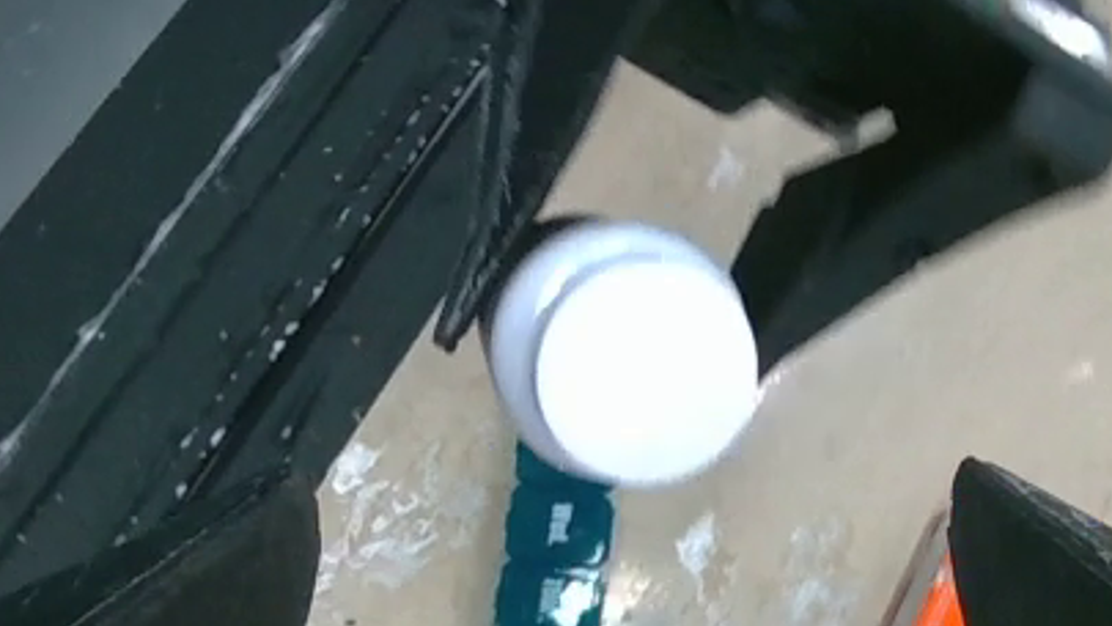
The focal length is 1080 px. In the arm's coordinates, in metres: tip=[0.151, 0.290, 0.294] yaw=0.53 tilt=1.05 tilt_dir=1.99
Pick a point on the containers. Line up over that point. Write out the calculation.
Containers: pixel (558, 619)
Where the gripper would land: (501, 516)
Gap right in the image ~ 0.022 m
Gap up in the image ~ -0.038 m
Image right, in the arm's axes = (cos(yaw), sin(yaw)) = (cos(0.53), sin(0.53)) = (0.863, 0.506)
Image up, in the arm's axes = (-sin(yaw), cos(yaw)) = (-0.506, 0.863)
Move = gap right * image right + gap up * image up = 0.022 * (0.863, 0.506) + (-0.038) * (-0.506, 0.863) = (0.038, -0.022) m
New position = tip + move = (0.151, 0.290) + (0.038, -0.022) = (0.189, 0.268) m
Length of the move = sqrt(0.038**2 + (-0.022)**2) = 0.044 m
Lined up before the move (within 0.02 m)? 0.044 >= 0.02, so no
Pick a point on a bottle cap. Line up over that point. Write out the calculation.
Bottle cap: pixel (627, 350)
Where the gripper would land: (501, 516)
Gap right in the image ~ 0.005 m
Gap up in the image ~ 0.024 m
Image right, in the arm's axes = (cos(yaw), sin(yaw)) = (cos(0.53), sin(0.53)) = (0.863, 0.506)
Image up, in the arm's axes = (-sin(yaw), cos(yaw)) = (-0.506, 0.863)
Move = gap right * image right + gap up * image up = 0.005 * (0.863, 0.506) + 0.024 * (-0.506, 0.863) = (-0.008, 0.023) m
New position = tip + move = (0.151, 0.290) + (-0.008, 0.023) = (0.143, 0.313) m
Length of the move = sqrt((-0.008)**2 + 0.023**2) = 0.024 m
Lined up before the move (within 0.02 m)? 0.024 >= 0.02, so no
